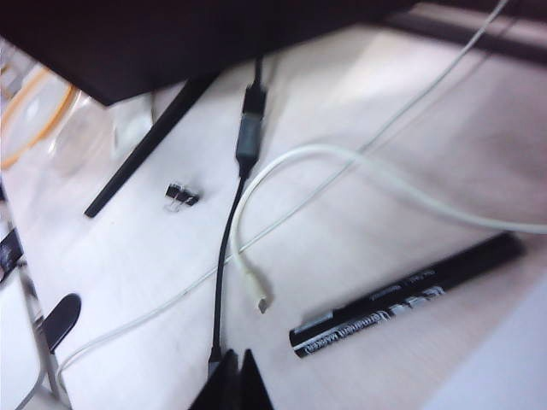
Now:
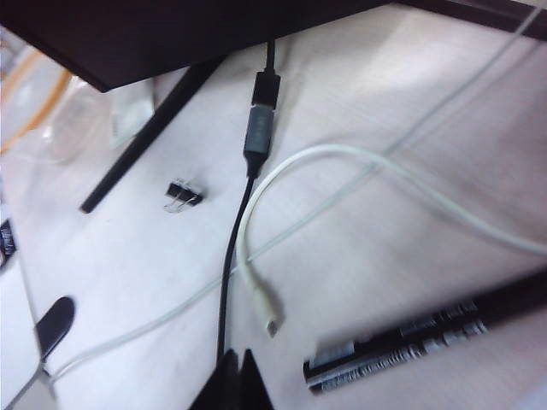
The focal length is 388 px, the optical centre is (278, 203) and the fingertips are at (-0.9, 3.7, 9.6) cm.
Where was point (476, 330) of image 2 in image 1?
[434, 292]
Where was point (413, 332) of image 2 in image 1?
[382, 296]
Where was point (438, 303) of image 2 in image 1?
[404, 273]
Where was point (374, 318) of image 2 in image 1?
[350, 289]
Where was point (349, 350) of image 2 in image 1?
[328, 317]
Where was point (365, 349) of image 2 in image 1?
[342, 315]
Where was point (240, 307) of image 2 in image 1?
[234, 292]
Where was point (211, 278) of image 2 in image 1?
[207, 268]
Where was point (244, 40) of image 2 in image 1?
[235, 58]
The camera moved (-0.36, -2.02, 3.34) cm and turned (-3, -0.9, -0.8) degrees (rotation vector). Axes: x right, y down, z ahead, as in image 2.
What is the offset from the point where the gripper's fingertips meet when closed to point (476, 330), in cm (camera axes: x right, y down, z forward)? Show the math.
In image 1: (434, 292)
Lens distortion: small
With the camera's turn undone = (434, 292) rotated by (3, 0.9, 0.8) degrees = (438, 274)
Disparity in y = 274 - 330 = -56 px
Pixels from centre = 274 - 203 = 71 px
Depth = (focal length × move down - pixels from centre × move ahead) / disparity = (388 × (-2.02) - 71 × 3.34) / (-56) = (-783.76 - 237.14) / (-56) = -1020.9 / (-56) = 18.2 cm
Right of the camera = (x - centre x) × depth / focal length = (476 - 278) × 18.2 / 388 = 9.3 cm
Down from the camera = (y - centre y) × depth / focal length = (330 - 203) × 18.2 / 388 = 6.0 cm
From the fingertips = (right, down, depth) - fingertips = (9.3, 6.0, 18.2) - (-0.9, 3.7, 9.6) = (10.2, 2.3, 8.6) cm
Between the fingers? no
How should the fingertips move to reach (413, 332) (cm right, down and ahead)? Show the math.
In image 1: (382, 296)
Lens distortion: small
With the camera's turn undone = (382, 296) rotated by (3, 0.9, 0.8) degrees = (386, 277)
Disparity in y = 277 - 332 = -55 px
Pixels from centre = 277 - 203 = 74 px
Depth = (focal length × move down - pixels from centre × move ahead) / disparity = (388 × (-2.02) - 74 × 3.34) / (-55) = (-783.76 - 247.16) / (-55) = -1030.92 / (-55) = 18.7 cm
Right of the camera = (x - centre x) × depth / focal length = (413 - 278) × 18.7 / 388 = 6.5 cm
Down from the camera = (y - centre y) × depth / focal length = (332 - 203) × 18.7 / 388 = 6.2 cm
From the fingertips = (right, down, depth) - fingertips = (6.5, 6.2, 18.7) - (-0.9, 3.7, 9.6) = (7.4, 2.5, 9.1) cm
Between the fingers? no
